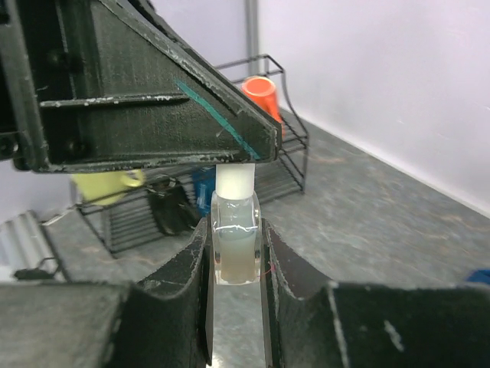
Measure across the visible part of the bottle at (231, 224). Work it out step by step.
Actual span ~ 2.0 cm
Endpoints: (211, 225), (260, 223)
Span in the image = sqrt((260 - 211)**2 + (225 - 223)**2) = 49 px
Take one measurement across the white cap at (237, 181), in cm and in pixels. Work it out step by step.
Actual span ~ 1.5 cm
Endpoints: (216, 181), (253, 181)
Span in the image = 253 - 216 = 37 px
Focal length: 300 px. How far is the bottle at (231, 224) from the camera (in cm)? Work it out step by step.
Depth = focal length * actual span / span in the image = 300 * 2.0 / 49 = 12.2 cm
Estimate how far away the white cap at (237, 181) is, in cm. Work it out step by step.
Depth = focal length * actual span / span in the image = 300 * 1.5 / 37 = 12.2 cm
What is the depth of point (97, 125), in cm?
11.3
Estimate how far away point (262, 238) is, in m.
0.121
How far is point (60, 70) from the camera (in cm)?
10.6
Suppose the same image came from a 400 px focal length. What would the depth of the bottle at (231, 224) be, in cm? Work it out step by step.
Depth = focal length * actual span / span in the image = 400 * 2.0 / 49 = 16.3 cm
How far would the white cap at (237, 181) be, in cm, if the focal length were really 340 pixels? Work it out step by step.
Depth = focal length * actual span / span in the image = 340 * 1.5 / 37 = 13.8 cm
